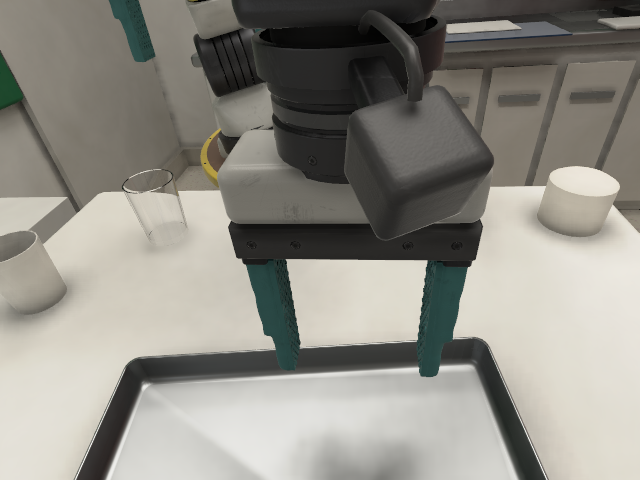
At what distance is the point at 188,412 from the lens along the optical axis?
33.2cm

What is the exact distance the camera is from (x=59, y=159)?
1.78m

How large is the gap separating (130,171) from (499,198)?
226.2cm

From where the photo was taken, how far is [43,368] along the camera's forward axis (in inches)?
15.26

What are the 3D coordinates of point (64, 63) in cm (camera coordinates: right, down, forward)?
(-120.7, -83.4, 180.4)

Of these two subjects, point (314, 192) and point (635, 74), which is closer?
point (314, 192)

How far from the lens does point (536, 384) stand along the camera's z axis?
33.3 centimetres

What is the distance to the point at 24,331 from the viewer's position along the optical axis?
1.412 feet

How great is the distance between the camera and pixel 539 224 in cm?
51.3

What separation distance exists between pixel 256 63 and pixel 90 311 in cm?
42.3

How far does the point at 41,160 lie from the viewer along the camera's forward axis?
1745mm

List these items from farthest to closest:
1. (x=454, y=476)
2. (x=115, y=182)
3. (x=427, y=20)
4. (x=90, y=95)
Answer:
1. (x=115, y=182)
2. (x=90, y=95)
3. (x=454, y=476)
4. (x=427, y=20)

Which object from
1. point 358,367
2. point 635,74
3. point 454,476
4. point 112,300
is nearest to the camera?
point 454,476

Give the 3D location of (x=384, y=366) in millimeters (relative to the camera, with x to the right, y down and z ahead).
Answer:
(59, 117, 352)

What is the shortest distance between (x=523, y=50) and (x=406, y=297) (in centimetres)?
172.4

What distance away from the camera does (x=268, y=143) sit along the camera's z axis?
173 millimetres

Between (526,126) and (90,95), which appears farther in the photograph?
(90,95)

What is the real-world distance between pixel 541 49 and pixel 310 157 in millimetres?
1970

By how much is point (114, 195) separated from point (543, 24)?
1877 mm

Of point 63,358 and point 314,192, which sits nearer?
point 314,192

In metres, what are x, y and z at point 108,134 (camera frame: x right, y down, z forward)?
(-1.168, -0.583, 2.109)

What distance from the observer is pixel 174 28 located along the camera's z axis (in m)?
2.42

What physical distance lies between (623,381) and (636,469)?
7.7 centimetres
